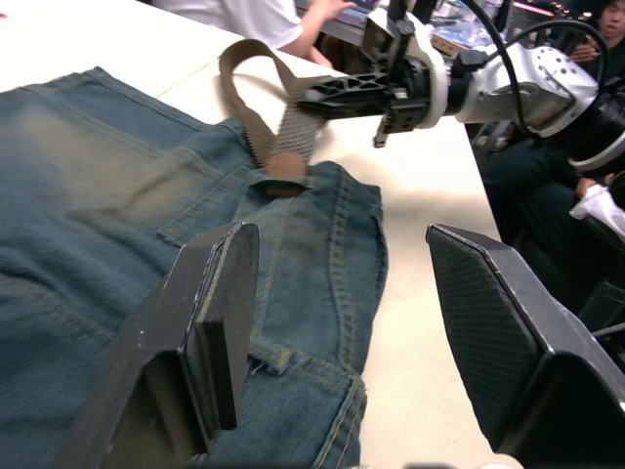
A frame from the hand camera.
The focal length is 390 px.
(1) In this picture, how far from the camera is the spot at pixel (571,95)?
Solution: 29.4 cm
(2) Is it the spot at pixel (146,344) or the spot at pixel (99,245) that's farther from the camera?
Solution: The spot at pixel (99,245)
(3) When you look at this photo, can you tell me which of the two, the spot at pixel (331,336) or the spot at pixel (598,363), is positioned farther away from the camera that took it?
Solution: The spot at pixel (331,336)
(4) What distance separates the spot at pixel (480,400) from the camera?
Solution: 7.1 cm
